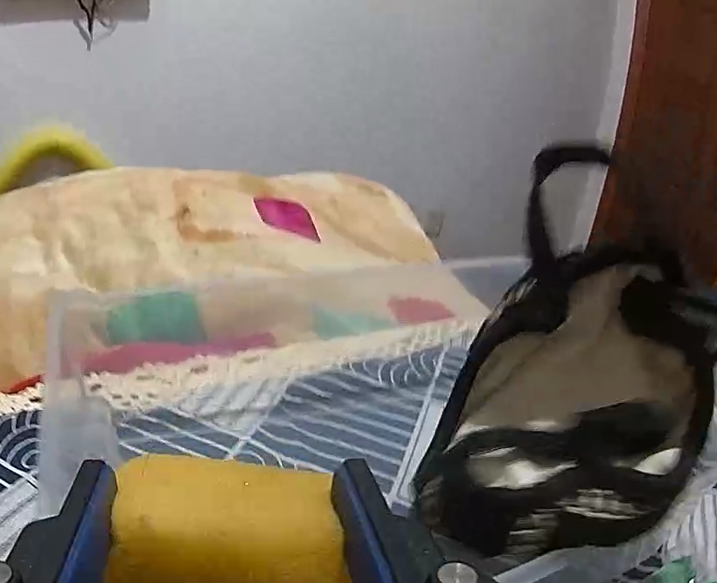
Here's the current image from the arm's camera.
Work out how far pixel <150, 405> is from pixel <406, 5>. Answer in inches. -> Measured in 3D, the distance from pixel <150, 405> to pixel <406, 5> is 63.7 in.
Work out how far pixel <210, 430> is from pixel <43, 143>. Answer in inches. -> Measured in 3D, the distance from pixel <210, 430> to pixel <43, 143> is 50.8 in.
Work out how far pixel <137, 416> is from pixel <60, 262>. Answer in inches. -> Measured in 3D, the distance from pixel <137, 416> to pixel <60, 262> is 15.1 in.
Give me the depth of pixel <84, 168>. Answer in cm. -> The depth of pixel <84, 168> is 127.9 cm.
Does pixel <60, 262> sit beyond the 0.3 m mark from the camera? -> yes
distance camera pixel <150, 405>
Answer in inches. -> Pixel <150, 405> sits 9.8 in from the camera.
